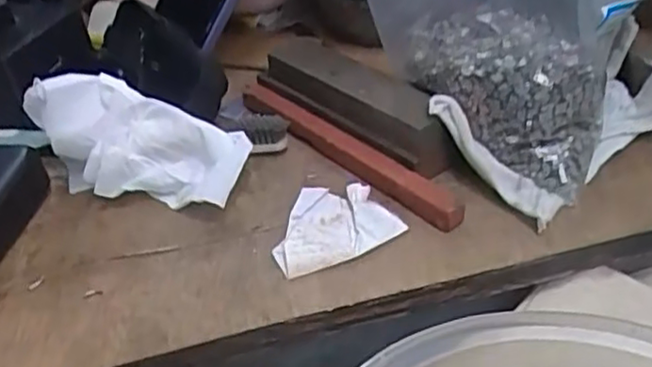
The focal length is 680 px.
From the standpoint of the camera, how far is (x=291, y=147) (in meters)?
0.342

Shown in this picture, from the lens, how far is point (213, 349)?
9.94 inches

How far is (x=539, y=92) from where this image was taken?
283mm

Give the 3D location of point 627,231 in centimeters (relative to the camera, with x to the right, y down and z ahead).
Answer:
(12.4, 2.0, 28.0)

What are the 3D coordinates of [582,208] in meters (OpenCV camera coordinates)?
(0.109, 0.011, 0.288)

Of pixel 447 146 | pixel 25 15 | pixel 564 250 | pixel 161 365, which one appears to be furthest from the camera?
pixel 25 15

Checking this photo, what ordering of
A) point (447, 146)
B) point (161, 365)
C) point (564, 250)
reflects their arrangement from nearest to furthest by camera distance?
point (161, 365) < point (564, 250) < point (447, 146)

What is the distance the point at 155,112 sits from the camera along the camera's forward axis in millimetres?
305

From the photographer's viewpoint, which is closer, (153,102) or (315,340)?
(315,340)

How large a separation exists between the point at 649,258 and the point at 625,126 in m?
0.068

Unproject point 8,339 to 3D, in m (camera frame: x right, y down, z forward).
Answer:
(-0.120, 0.059, 0.256)

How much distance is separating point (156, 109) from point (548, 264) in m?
0.181

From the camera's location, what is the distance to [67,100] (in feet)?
0.966

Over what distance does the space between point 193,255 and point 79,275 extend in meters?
0.046

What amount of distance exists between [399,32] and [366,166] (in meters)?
0.066

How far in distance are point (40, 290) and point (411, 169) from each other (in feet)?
0.539

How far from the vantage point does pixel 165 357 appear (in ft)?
0.814

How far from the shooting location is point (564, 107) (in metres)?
0.289

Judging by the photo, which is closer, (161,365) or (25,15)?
(161,365)

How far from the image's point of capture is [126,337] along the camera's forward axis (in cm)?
25.3

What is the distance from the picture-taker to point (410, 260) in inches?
10.70

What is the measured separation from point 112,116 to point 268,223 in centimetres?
8.5
